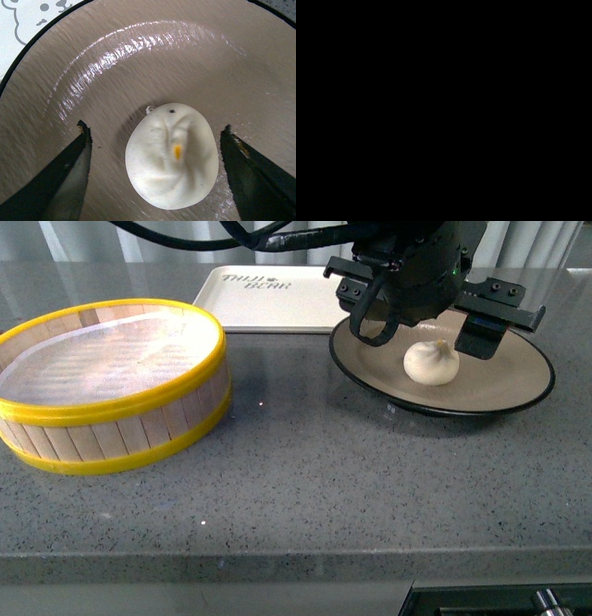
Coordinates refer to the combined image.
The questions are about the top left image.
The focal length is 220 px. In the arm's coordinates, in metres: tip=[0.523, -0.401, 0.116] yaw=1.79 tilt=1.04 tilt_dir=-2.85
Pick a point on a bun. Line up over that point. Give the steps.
Bun: at (172, 156)
Spot straight below the gripper: (154, 151)
Error right in the picture ≈ 0.011 m
Error up in the picture ≈ -0.003 m
Picture right, in the arm's axes = (cos(yaw), sin(yaw)) = (cos(1.79), sin(1.79)) = (-0.217, 0.976)
Picture up, in the arm's axes = (-sin(yaw), cos(yaw)) = (-0.976, -0.217)
Move = error right × picture right + error up × picture up = 0.011 × (-0.217, 0.976) + (-0.003) × (-0.976, -0.217) = (0.001, 0.011) m
New position = tip + move = (0.523, -0.401) + (0.001, 0.011) = (0.524, -0.390) m
Length of the move = √(0.001² + 0.011²) = 0.011 m
Lined up already (within 0.02 m)? 0.011 < 0.02, so yes
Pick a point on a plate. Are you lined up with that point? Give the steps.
Plate: at (178, 50)
Spot straight below the gripper: (154, 151)
Error right in the picture ≈ 0.021 m
Error up in the picture ≈ 0.079 m
Picture right, in the arm's axes = (cos(yaw), sin(yaw)) = (cos(1.79), sin(1.79)) = (-0.217, 0.976)
Picture up, in the arm's axes = (-sin(yaw), cos(yaw)) = (-0.976, -0.217)
Move = error right × picture right + error up × picture up = 0.021 × (-0.217, 0.976) + 0.079 × (-0.976, -0.217) = (-0.082, 0.003) m
New position = tip + move = (0.523, -0.401) + (-0.082, 0.003) = (0.441, -0.398) m
Length of the move = √((-0.082)² + 0.003²) = 0.082 m
Lined up (within 0.02 m)? 0.082 ≥ 0.02, so no
